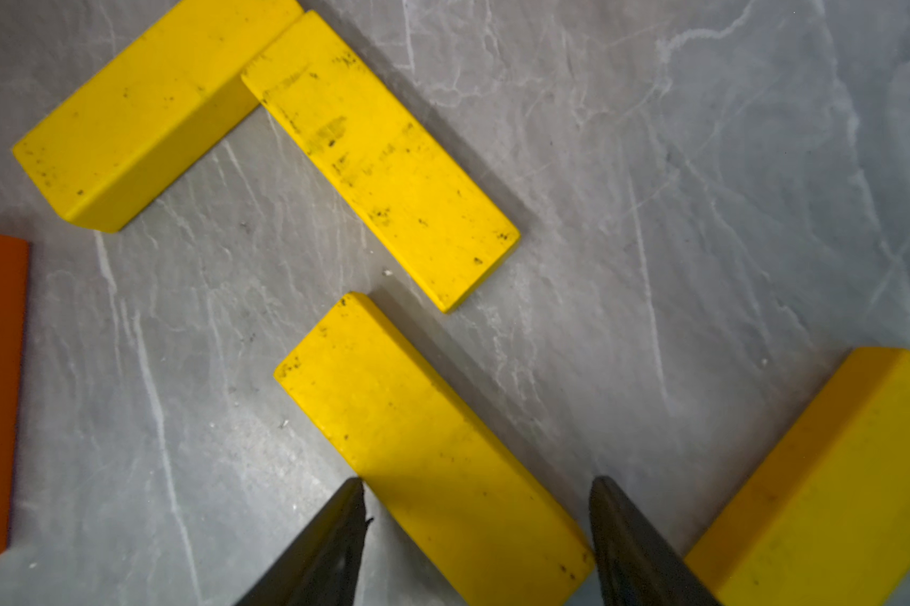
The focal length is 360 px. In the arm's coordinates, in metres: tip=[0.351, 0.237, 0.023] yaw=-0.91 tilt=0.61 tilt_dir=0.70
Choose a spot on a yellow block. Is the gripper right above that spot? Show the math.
Yellow block: at (504, 543)
Spot straight below the gripper: (480, 497)
Error right in the image ≈ 0.007 m
Error up in the image ≈ -0.008 m
Image right, in the arm's axes = (cos(yaw), sin(yaw)) = (cos(-0.91), sin(-0.91)) = (0.614, -0.790)
Image up, in the arm's axes = (-sin(yaw), cos(yaw)) = (0.790, 0.614)
Move = error right × image right + error up × image up = 0.007 × (0.614, -0.790) + (-0.008) × (0.790, 0.614) = (-0.002, -0.010) m
Goal = tip + move = (0.351, 0.237) + (-0.002, -0.010) = (0.349, 0.227) m
Distance to move = √((-0.002)² + (-0.010)²) = 0.010 m
Lined up (within 0.02 m)? 0.010 < 0.02, so yes
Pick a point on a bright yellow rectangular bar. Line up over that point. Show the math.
Bright yellow rectangular bar: at (166, 98)
Spot straight below the gripper: (480, 497)
Error right in the image ≈ -0.093 m
Error up in the image ≈ 0.104 m
Image right, in the arm's axes = (cos(yaw), sin(yaw)) = (cos(-0.91), sin(-0.91)) = (0.614, -0.790)
Image up, in the arm's axes = (-sin(yaw), cos(yaw)) = (0.790, 0.614)
Move = error right × image right + error up × image up = -0.093 × (0.614, -0.790) + 0.104 × (0.790, 0.614) = (0.025, 0.137) m
Goal = tip + move = (0.351, 0.237) + (0.025, 0.137) = (0.376, 0.374) m
Distance to move = √(0.025² + 0.137²) = 0.139 m
Lined up before moving (within 0.02 m)? 0.139 ≥ 0.02, so no
